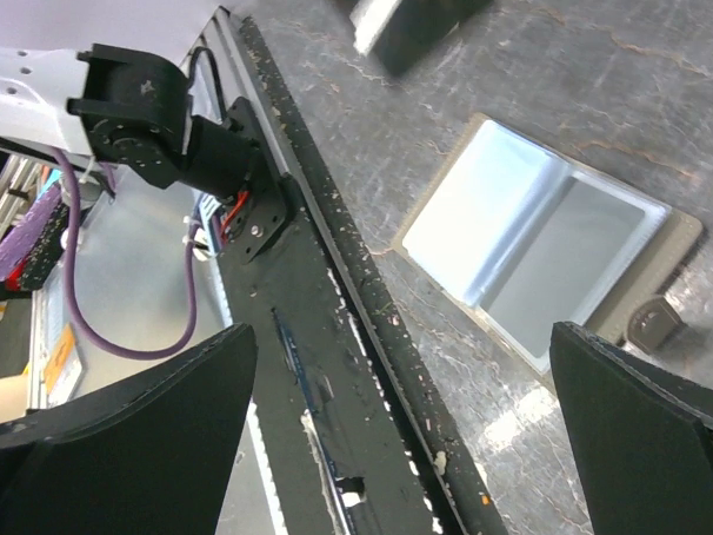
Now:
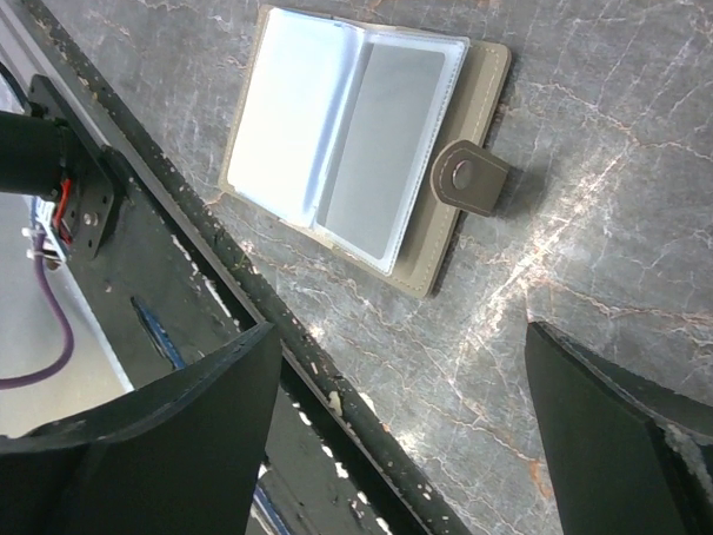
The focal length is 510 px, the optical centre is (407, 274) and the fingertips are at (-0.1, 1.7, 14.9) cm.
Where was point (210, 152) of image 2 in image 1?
[387, 211]
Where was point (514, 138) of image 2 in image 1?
[687, 297]
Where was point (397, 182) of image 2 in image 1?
[572, 298]
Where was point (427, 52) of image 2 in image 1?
[628, 204]
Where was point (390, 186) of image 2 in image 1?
[564, 300]
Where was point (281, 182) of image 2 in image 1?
[454, 260]
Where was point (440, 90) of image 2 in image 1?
[633, 239]
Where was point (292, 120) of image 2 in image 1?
[482, 215]
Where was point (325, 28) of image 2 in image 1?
[532, 151]
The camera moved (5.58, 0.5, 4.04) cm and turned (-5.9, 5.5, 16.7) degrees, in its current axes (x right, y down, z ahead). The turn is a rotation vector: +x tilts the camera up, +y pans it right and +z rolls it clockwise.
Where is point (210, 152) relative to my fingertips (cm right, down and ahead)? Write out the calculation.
Match in image 1: (387, 211)
Lens distortion: small
Corrected for the turn = (387, 211) rotated by (5.9, -5.5, -16.7) degrees = (312, 173)
Shift in x = 312 - 210 = 102 px
Pixels from centre = 312 - 407 = -95 px
Depth = (focal length * move right - pixels from centre * move ahead) / shift = (510 * 5.58 - (-95) * 4.04) / 102 = (2845.8 - (-383.8)) / 102 = 3229.6 / 102 = 31.7 cm
Right of the camera = (x - centre x) * depth / focal length = (210 - 407) * 31.7 / 510 = -12.2 cm
Down from the camera = (y - centre y) * depth / focal length = (152 - 274) * 31.7 / 510 = -7.6 cm
From the fingertips = (right, down, depth) - fingertips = (-12.2, -7.6, 31.7) - (-0.1, 1.7, 14.9) = (-12.1, -9.3, 16.8) cm
Between the fingers? no
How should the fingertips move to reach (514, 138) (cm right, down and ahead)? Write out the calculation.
Match in image 1: (687, 297)
Lens distortion: small
Corrected for the turn = (687, 297) rotated by (5.9, -5.5, -16.7) degrees = (617, 174)
Shift in x = 617 - 514 = 103 px
Pixels from centre = 617 - 407 = 210 px
Depth = (focal length * move right - pixels from centre * move ahead) / shift = (510 * 5.58 - 210 * 4.04) / 103 = (2845.8 - 848.4) / 103 = 1997.4 / 103 = 19.4 cm
Right of the camera = (x - centre x) * depth / focal length = (514 - 407) * 19.4 / 510 = 4.1 cm
Down from the camera = (y - centre y) * depth / focal length = (138 - 274) * 19.4 / 510 = -5.2 cm
From the fingertips = (right, down, depth) - fingertips = (4.1, -5.2, 19.4) - (-0.1, 1.7, 14.9) = (4.2, -6.9, 4.5) cm
Between the fingers? no
